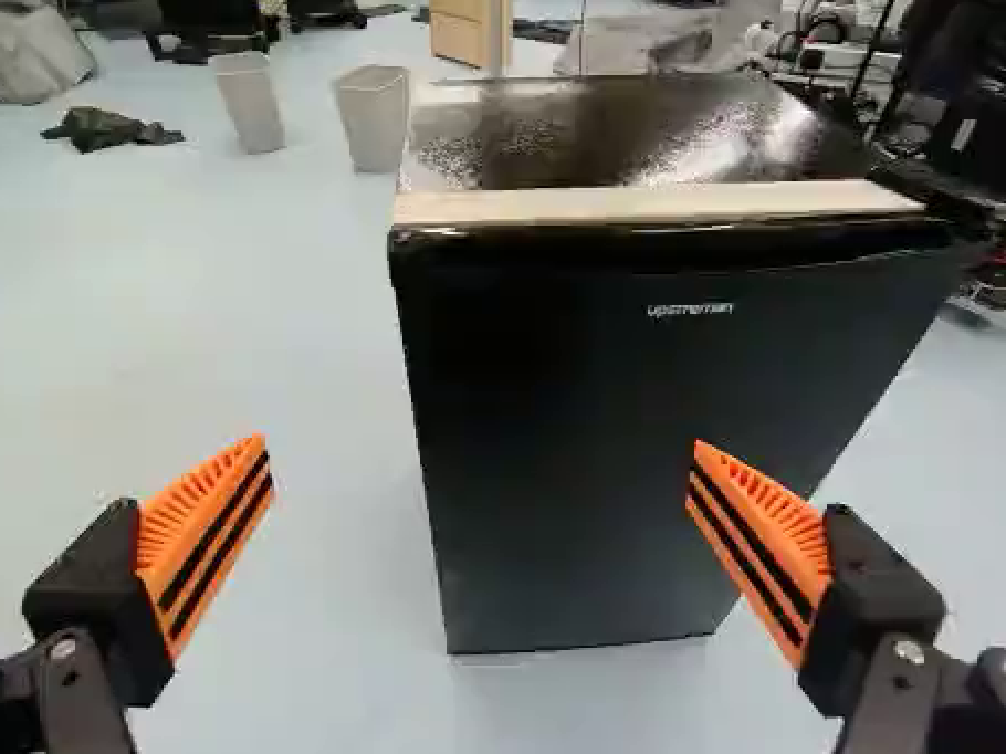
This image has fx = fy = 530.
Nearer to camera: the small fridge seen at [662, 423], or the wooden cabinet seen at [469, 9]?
the small fridge
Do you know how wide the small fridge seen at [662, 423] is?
0.46m
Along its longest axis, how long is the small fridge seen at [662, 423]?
0.84m
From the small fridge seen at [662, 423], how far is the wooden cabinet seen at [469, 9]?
3.38m
